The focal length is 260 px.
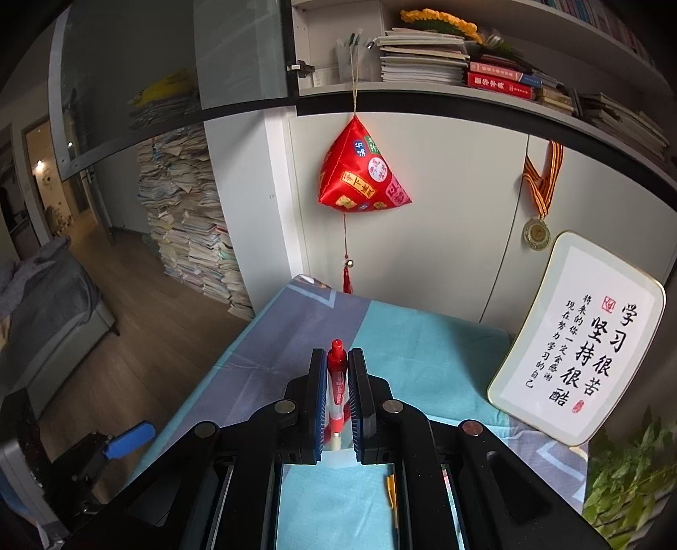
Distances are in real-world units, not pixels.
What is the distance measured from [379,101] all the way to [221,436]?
1.895 ft

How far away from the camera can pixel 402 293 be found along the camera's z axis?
697 mm

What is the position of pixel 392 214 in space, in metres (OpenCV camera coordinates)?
(0.128, -0.170, 0.568)

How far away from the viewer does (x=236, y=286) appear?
1.09m

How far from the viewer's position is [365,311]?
0.45 meters

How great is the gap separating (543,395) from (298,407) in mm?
331

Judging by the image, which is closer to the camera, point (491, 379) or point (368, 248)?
point (491, 379)

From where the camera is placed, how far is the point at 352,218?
2.041ft

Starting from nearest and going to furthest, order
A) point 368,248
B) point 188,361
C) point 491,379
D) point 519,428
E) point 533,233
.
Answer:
point 519,428 → point 491,379 → point 533,233 → point 368,248 → point 188,361

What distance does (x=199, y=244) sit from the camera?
1.08 metres

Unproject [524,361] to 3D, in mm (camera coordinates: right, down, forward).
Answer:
(232, 89, 252)

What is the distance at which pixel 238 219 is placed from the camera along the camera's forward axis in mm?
720

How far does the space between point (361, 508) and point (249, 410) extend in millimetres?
192

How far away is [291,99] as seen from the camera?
18.66 inches

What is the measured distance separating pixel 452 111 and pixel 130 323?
173.7cm

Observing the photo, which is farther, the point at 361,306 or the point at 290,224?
the point at 290,224

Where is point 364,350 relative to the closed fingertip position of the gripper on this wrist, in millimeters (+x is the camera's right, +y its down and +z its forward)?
(42, 56, 253)

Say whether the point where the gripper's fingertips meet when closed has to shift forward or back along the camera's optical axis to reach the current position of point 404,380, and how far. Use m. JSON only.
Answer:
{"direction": "forward", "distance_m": 0.206}

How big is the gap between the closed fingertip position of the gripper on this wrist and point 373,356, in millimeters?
257

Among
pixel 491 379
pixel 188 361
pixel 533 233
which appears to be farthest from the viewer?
pixel 188 361

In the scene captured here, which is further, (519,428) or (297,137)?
(297,137)

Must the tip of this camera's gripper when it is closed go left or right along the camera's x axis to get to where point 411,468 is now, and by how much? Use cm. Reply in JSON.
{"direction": "right", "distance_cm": 1.6}

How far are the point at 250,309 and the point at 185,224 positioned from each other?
51.6 centimetres

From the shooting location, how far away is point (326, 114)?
0.48 meters

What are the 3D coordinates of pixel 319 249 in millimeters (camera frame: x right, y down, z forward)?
(-49, -113, 737)

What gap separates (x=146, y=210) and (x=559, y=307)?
5.692 feet

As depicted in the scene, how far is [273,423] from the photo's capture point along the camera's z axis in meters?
0.07
